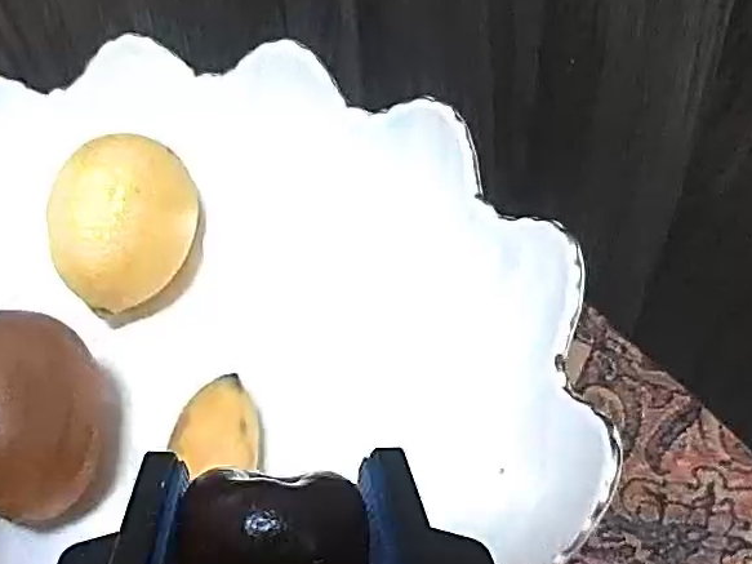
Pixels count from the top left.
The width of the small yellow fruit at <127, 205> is 0.055 m.
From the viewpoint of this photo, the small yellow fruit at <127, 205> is 0.260 m away.
